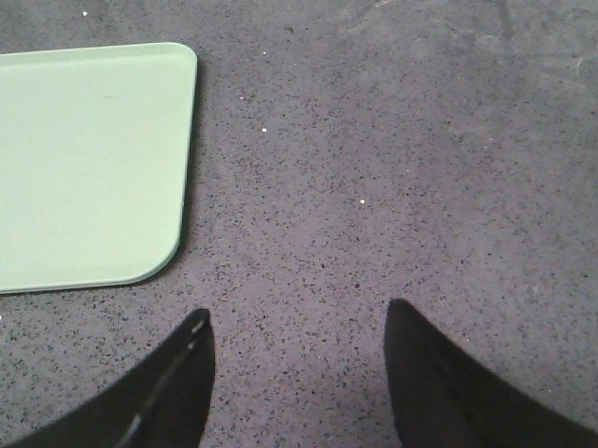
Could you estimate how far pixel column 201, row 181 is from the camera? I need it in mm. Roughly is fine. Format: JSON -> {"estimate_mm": 367}
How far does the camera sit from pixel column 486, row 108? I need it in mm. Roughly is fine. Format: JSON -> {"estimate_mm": 403}
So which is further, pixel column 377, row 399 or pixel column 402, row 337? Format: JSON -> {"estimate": "pixel column 377, row 399"}
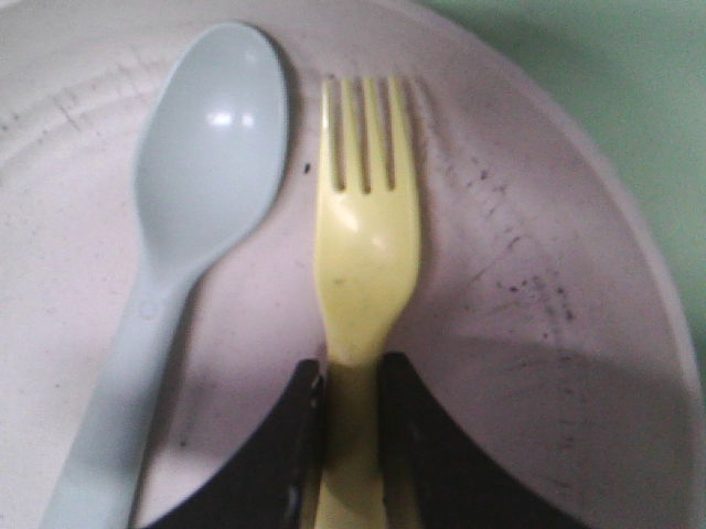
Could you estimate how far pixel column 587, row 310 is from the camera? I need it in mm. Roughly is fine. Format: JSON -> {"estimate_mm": 119}
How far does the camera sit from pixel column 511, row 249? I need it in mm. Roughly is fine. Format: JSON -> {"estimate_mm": 125}
